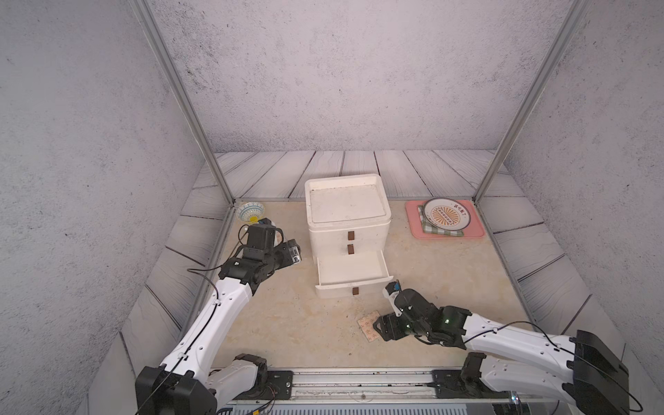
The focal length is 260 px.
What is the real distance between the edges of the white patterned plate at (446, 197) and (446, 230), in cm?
16.7
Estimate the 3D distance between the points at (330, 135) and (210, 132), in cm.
46.6
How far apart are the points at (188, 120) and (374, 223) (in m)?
0.758
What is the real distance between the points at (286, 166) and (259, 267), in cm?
67.1
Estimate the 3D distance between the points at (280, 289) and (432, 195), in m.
0.828
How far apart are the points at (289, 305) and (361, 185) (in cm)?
49.6
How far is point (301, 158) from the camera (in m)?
1.112
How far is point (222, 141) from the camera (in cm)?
104.7
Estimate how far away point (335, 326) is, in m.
0.860
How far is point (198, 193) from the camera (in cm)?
101.5
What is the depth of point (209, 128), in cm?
100.2
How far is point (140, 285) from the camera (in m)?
0.711
